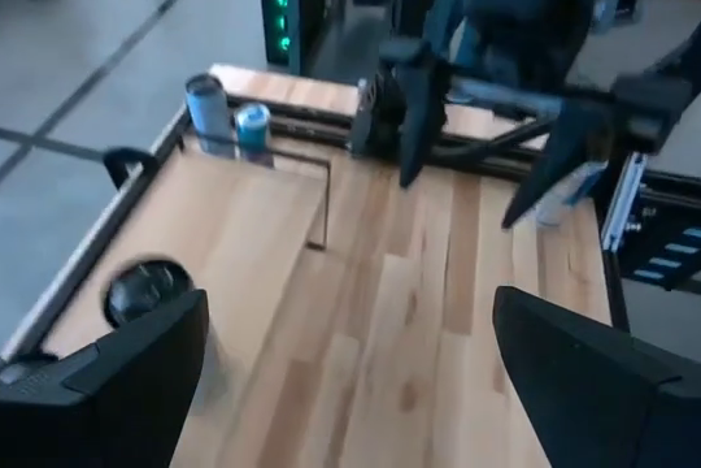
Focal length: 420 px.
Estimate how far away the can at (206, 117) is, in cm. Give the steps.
Actual size ≈ 5.6 cm
Edges: (192, 121), (229, 113)
Size in the image = √((229 - 192)² + (121 - 113)²) = 38 px
Depth = focal length · actual size / size in the image = 420 · 5.6 / 38 = 61.9 cm
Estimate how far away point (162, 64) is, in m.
2.416
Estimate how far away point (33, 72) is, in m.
2.349
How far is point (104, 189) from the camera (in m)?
1.819
